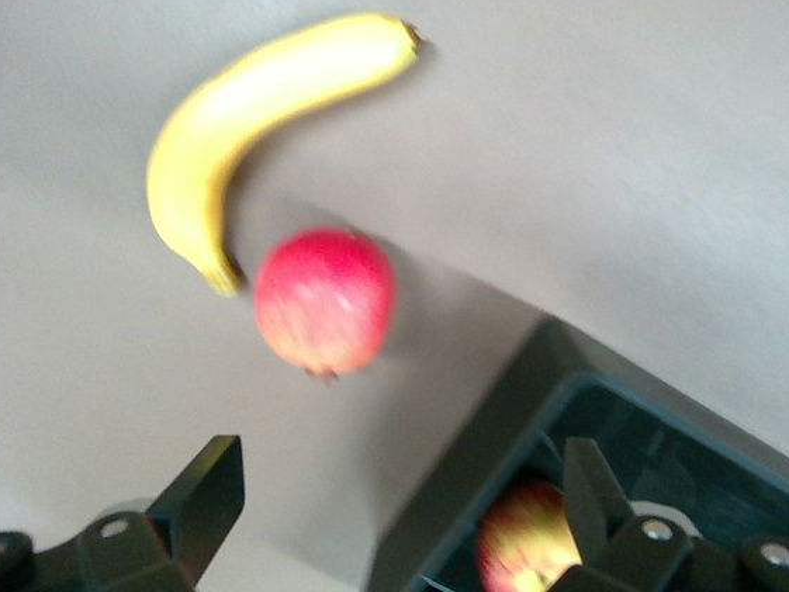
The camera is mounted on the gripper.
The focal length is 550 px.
If I want a cropped picture showing the red pomegranate near (324, 301) without the apple near (521, 544), should I cut from the left or right side? right
Sorting the red pomegranate near (324, 301) and the apple near (521, 544) by pixel x in ascending order, which comes first, the apple near (521, 544) or the red pomegranate near (324, 301)? the red pomegranate
